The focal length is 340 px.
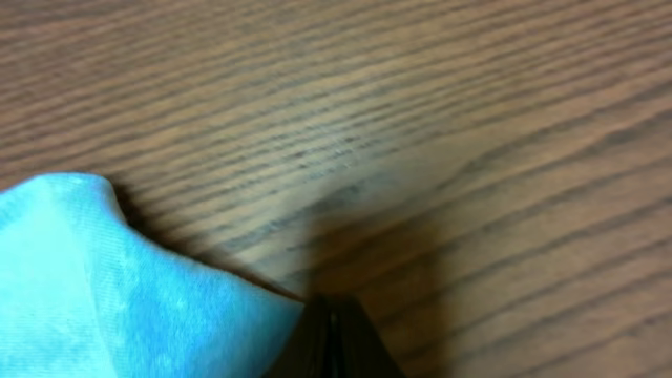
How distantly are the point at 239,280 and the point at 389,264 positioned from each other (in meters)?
0.044

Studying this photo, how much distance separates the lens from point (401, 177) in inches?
4.06

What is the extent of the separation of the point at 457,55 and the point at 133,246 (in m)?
0.112

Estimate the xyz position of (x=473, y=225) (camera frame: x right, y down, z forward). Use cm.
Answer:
(4.2, 1.1, 10.1)

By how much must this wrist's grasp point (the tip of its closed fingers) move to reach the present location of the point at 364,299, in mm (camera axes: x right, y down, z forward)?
(9, -2, 4)

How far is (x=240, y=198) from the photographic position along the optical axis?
10.3 cm

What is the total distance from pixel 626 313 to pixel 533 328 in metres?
0.027

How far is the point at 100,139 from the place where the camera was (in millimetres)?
107

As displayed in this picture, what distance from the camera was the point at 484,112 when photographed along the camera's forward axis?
10.5cm

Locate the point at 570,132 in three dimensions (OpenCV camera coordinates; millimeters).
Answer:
(73, -17, 103)

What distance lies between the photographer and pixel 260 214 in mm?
103

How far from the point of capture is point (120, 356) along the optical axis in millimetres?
94

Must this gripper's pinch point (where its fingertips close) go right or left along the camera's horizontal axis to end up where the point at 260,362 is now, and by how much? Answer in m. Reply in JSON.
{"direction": "left", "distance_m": 0.020}

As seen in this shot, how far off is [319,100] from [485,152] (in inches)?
2.10

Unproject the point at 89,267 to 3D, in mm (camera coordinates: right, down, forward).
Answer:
(-69, 23, 95)

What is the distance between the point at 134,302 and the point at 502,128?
0.389 ft

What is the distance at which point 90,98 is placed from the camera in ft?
0.355

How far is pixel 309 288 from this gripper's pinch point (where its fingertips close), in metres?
0.010

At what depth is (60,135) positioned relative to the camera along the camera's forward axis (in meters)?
0.107

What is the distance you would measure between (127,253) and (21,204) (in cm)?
3.6

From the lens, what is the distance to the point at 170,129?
0.349 ft
